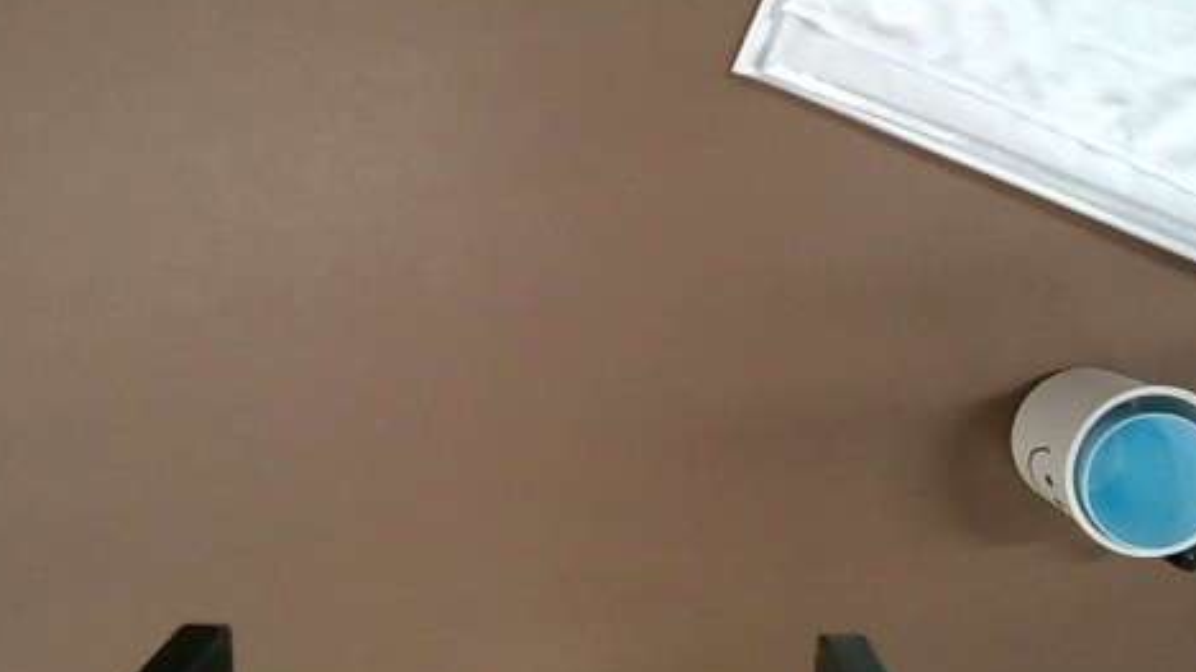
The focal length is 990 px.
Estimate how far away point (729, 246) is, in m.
0.607
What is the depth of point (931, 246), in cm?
60.6
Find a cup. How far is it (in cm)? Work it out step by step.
Location: (1133, 456)
Opposite edges: (1104, 544), (1141, 385)
Apparent size = √((1141 − 1104)² + (544 − 385)²) = 163 px
Real size ≈ 8.8 cm
Depth = focal length × real size ÷ apparent size = 990 × 8.8 ÷ 163 = 53.4 cm
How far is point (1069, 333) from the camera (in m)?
0.610
